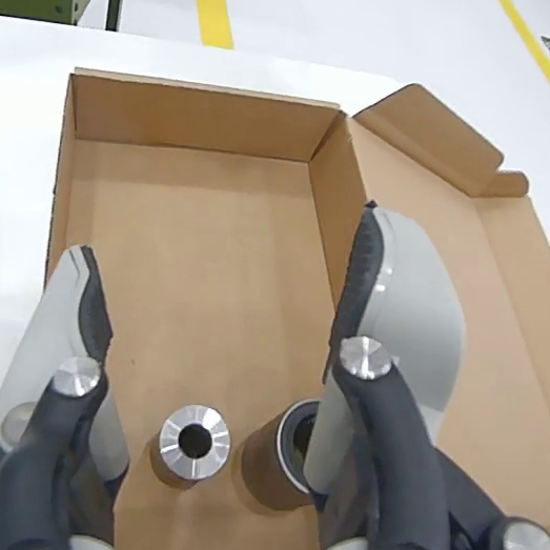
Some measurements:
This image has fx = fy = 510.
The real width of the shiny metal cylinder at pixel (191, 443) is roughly 3.9 cm.
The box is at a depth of 41.0 cm.
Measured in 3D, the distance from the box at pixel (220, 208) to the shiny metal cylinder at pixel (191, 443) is 19.2 cm.
